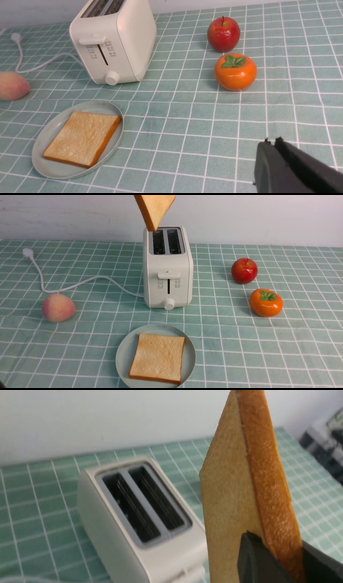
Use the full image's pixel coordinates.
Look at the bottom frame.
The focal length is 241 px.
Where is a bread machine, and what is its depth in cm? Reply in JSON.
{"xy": [101, 529], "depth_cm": 36.5}
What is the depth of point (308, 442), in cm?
114.1
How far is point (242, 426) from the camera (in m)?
0.106
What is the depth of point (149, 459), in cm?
41.8
